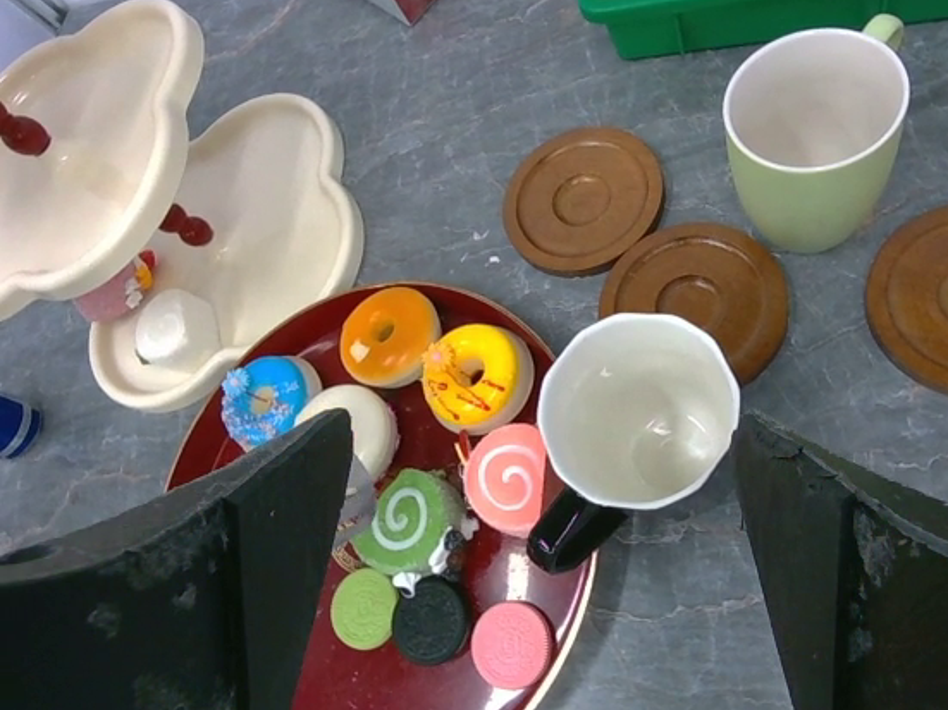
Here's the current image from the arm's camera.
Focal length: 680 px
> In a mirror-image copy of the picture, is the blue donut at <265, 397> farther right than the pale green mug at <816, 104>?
yes
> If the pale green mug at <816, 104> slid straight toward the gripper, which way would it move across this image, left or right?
left
